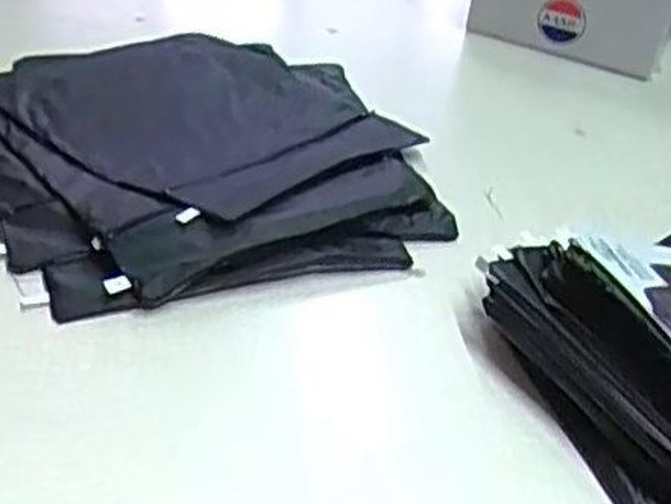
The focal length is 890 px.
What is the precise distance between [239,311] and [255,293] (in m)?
0.026

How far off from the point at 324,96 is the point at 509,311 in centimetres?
38.8

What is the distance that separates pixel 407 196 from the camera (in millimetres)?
730

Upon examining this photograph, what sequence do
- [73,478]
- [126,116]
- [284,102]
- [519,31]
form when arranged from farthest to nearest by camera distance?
1. [519,31]
2. [284,102]
3. [126,116]
4. [73,478]

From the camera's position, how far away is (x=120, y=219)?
64.3 cm

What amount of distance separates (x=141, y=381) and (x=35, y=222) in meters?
0.185

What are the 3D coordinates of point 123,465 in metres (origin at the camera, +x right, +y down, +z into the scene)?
(-0.118, 0.119, 0.492)

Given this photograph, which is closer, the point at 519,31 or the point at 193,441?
the point at 193,441

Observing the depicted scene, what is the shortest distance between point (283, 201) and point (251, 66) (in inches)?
11.94

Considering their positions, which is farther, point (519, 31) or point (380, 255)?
point (519, 31)

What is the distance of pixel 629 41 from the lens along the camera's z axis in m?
1.065

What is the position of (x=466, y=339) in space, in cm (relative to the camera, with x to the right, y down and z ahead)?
(9.3, 6.2, 62.2)

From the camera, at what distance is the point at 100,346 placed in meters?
0.573

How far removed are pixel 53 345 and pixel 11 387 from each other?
0.042 meters

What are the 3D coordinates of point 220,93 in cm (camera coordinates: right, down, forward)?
(-11.3, -15.7, 87.9)

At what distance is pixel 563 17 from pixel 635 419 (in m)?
0.658

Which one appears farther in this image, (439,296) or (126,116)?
(126,116)

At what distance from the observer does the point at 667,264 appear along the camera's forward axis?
66.0 centimetres

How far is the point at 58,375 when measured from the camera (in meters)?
0.551

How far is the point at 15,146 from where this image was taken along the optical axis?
73.1 cm

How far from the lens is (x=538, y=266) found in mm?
612

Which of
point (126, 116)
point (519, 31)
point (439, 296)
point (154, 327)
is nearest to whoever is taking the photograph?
point (154, 327)

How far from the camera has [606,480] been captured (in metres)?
0.528
